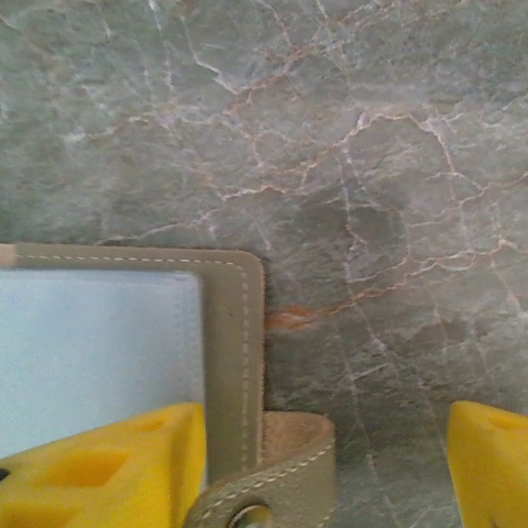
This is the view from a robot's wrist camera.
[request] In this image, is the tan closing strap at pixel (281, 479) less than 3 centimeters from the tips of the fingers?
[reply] Yes
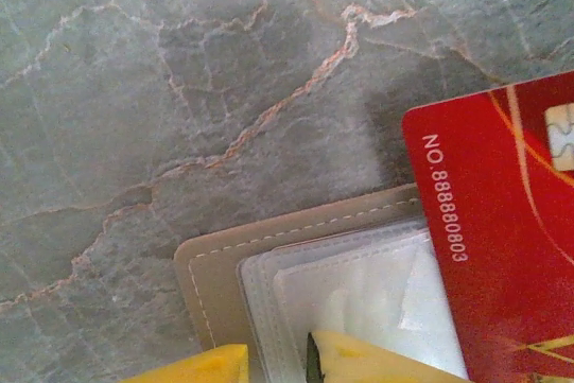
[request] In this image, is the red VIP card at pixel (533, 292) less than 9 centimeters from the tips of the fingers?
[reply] Yes
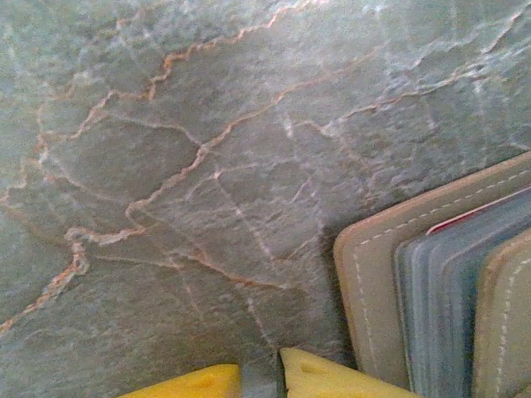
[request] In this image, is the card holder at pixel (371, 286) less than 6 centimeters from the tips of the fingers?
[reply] Yes
